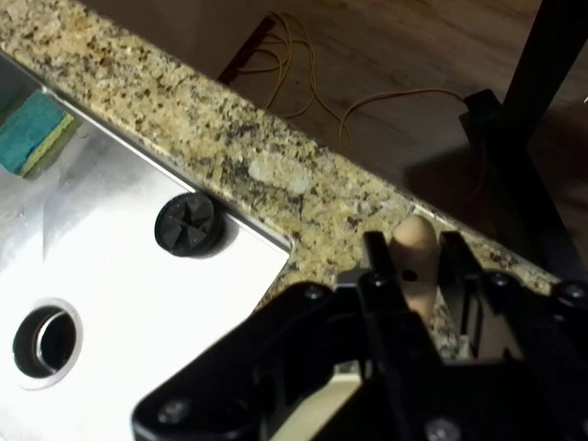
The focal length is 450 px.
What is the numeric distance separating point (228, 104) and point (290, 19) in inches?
46.68

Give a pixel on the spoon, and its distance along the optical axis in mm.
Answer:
(416,242), 159 mm

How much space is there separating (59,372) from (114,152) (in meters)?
0.30

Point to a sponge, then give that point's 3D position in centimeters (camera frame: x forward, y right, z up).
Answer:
(26,134), at (67.4, -37.6, 12.2)

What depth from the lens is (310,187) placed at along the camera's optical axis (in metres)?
0.41

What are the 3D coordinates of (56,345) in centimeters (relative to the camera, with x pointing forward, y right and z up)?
(61.9, -30.9, -16.4)

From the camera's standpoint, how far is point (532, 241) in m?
1.09

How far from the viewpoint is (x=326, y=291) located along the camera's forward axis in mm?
123

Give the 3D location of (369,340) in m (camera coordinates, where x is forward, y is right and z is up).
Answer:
(0.100, 0.017, -0.027)

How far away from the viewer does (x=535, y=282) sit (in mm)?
342

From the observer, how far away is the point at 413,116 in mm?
1315

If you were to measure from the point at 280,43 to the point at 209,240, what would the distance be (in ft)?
3.61

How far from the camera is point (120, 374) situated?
22.79 inches

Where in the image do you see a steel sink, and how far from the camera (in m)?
(143,294), 0.600 m

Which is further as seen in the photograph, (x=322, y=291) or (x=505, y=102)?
(x=505, y=102)

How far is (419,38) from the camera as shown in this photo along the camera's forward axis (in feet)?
4.50

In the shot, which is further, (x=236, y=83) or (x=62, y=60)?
(x=236, y=83)

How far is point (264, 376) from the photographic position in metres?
0.10

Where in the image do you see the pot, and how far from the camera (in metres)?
[320,407], 0.324 metres

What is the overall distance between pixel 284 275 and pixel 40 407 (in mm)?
407

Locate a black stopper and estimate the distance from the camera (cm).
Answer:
(187,224), 57.8 cm

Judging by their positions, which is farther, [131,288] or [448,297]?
[131,288]
